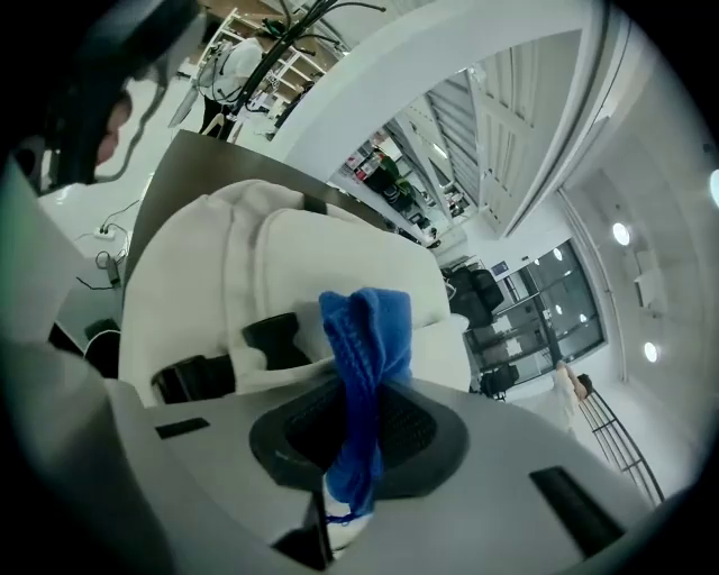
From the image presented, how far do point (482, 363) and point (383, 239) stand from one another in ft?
20.46

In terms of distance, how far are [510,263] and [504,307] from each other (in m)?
1.32

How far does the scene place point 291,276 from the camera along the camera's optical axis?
10.9 cm

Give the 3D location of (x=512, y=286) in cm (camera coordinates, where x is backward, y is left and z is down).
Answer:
(-407.5, -443.2, -2.4)

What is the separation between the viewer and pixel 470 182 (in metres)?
1.53

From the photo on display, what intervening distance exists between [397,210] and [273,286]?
1608mm

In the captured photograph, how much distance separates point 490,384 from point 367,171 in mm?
4171

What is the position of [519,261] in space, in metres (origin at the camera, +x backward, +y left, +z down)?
(-3.763, -4.416, -0.759)

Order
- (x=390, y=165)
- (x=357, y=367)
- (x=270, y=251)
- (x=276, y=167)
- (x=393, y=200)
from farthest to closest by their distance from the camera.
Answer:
(x=393, y=200) → (x=390, y=165) → (x=276, y=167) → (x=270, y=251) → (x=357, y=367)

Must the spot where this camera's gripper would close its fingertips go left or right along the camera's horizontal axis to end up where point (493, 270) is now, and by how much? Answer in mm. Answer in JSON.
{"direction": "right", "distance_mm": 3787}

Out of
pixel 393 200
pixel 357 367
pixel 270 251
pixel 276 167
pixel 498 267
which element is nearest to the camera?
pixel 357 367

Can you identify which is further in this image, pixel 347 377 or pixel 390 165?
pixel 390 165

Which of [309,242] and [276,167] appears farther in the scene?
[276,167]

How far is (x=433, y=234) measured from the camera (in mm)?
4329

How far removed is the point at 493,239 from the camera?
4.20 m

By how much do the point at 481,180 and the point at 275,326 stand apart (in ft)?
6.19

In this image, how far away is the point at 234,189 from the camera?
0.10 m

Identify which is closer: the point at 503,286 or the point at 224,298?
the point at 224,298

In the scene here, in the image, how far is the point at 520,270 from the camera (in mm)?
3933

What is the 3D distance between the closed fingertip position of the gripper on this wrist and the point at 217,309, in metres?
0.10

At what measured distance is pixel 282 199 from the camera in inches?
4.93

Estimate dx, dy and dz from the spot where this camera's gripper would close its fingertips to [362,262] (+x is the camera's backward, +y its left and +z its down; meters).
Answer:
(-0.041, -0.005, -0.076)

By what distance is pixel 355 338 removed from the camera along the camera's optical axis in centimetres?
8.3

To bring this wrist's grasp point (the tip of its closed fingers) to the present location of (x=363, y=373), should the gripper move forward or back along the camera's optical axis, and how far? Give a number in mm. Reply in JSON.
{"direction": "back", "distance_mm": 25}

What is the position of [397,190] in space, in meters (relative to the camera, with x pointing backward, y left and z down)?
(-1.263, -0.271, -0.802)

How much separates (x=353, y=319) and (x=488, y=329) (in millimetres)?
5985

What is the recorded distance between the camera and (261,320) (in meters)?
0.10
